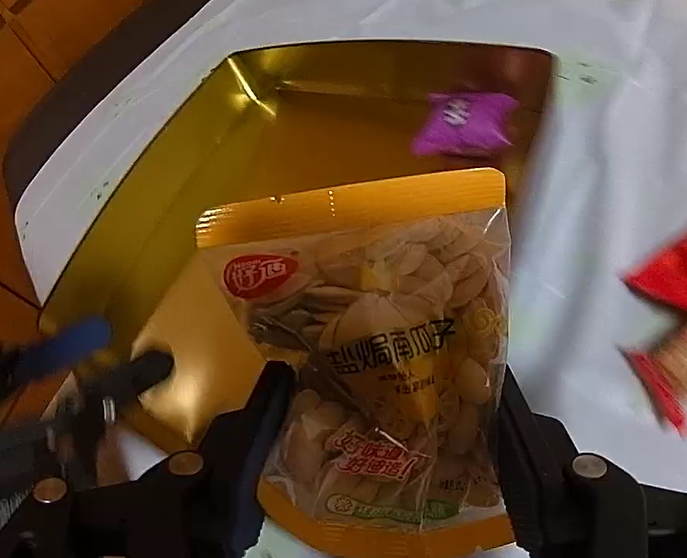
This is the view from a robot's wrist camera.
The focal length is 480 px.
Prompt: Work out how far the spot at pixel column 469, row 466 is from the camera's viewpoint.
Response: Somewhere near 9.9 cm.

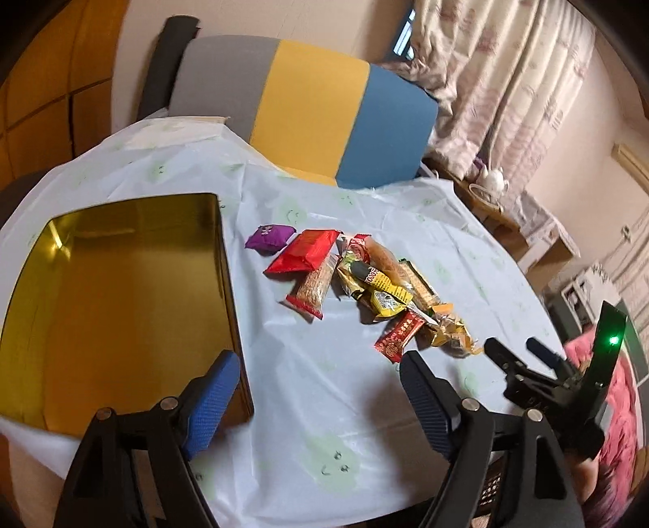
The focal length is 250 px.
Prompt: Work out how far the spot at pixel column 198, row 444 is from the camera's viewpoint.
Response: Somewhere near 6.4 cm.

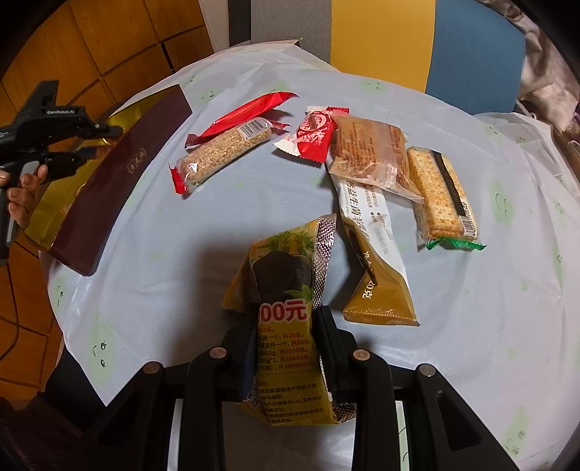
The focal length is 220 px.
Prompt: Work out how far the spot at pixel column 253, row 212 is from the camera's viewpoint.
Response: Somewhere near 16.1 cm.

